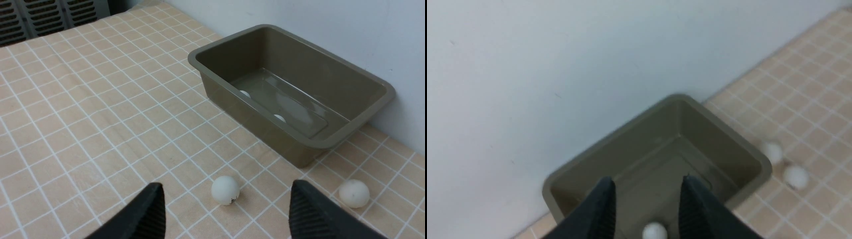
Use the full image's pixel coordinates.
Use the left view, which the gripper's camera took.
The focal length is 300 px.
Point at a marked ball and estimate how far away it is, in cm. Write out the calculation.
Location: (226, 189)
Edges: (225, 175), (225, 205)
Size in pixels = 205 − 175 = 30 px
True size ≈ 4.0 cm
Distance = focal length × true size ÷ size in pixels = 300 × 4.0 ÷ 30 = 40.0 cm
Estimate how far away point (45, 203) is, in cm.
41.8
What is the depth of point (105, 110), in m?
0.556
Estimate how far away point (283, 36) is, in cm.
61.0
